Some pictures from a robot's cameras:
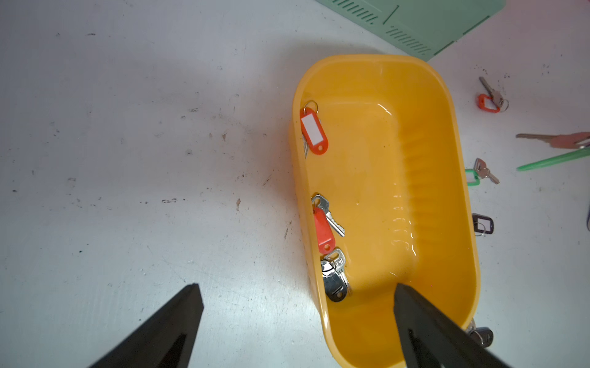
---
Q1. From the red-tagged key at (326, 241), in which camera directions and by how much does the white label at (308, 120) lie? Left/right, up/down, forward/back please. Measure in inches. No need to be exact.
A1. 1 in to the left / 5 in up / 0 in forward

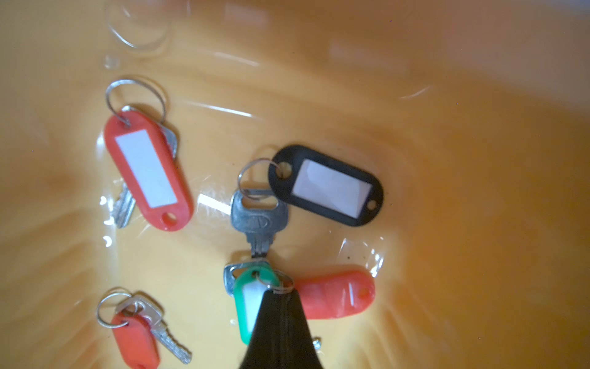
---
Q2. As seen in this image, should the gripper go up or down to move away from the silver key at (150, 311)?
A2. up

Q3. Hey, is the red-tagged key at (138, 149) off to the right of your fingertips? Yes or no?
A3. no

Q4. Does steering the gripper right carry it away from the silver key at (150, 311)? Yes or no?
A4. yes

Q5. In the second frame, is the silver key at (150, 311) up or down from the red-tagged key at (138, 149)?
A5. down

